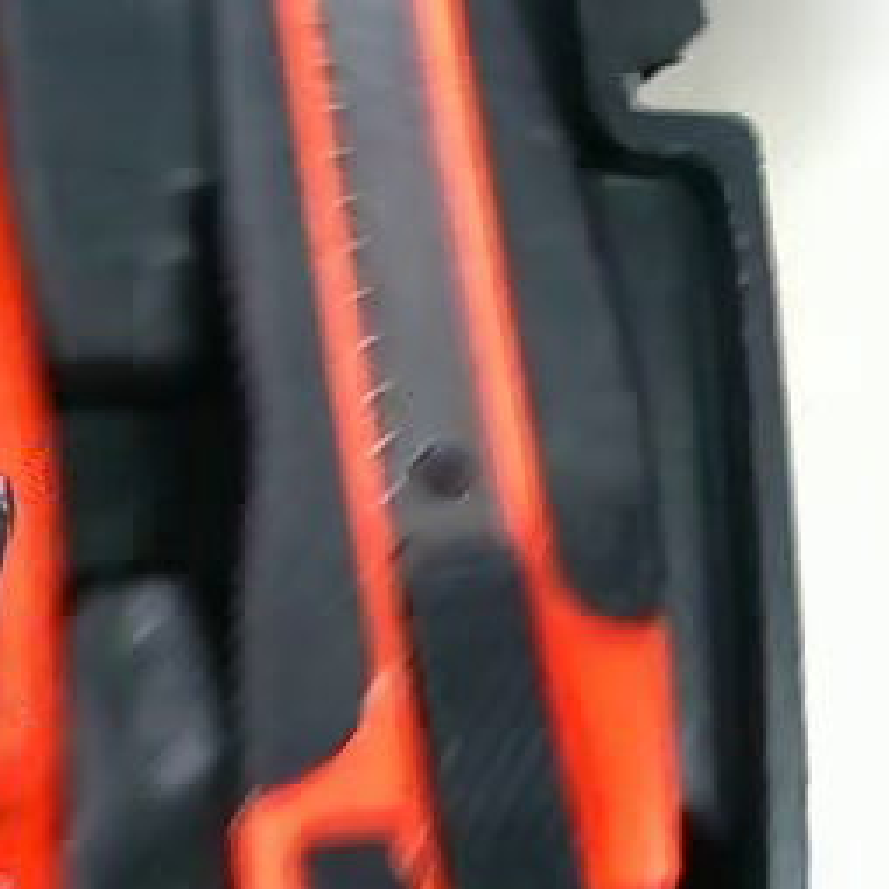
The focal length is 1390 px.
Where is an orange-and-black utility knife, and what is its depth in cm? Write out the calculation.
Position in the image: (453, 694)
Edge pixels: (249, 389), (630, 374)
Apparent span = √((630 − 249)² + (389 − 374)²) = 381 px
Real span ≈ 3.5 cm
Distance from the camera = focal length × real span / apparent span = 1390 × 3.5 / 381 = 12.8 cm
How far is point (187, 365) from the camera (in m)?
0.133
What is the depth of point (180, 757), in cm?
12.2
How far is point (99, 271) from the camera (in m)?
0.128
